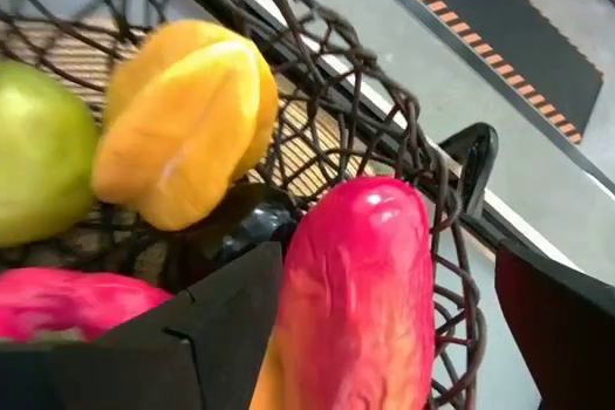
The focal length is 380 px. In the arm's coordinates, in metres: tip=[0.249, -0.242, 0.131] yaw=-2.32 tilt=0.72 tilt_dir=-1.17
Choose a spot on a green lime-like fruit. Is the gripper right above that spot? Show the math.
Green lime-like fruit: at (41, 122)
Spot straight below the gripper: (371, 267)
Gap right in the picture ~ -0.116 m
Gap up in the picture ~ 0.052 m
Picture right, in the arm's axes = (cos(yaw), sin(yaw)) = (cos(-2.32), sin(-2.32)) = (-0.681, -0.732)
Picture up, in the arm's axes = (-sin(yaw), cos(yaw)) = (0.732, -0.681)
Move = gap right * picture right + gap up * picture up = -0.116 * (-0.681, -0.732) + 0.052 * (0.732, -0.681) = (0.117, 0.050) m
Target = tip + move = (0.249, -0.242) + (0.117, 0.050) = (0.366, -0.192) m
Distance to move = sqrt(0.117**2 + 0.050**2) = 0.127 m
Lined up (within 0.02 m)? 0.127 >= 0.02, so no
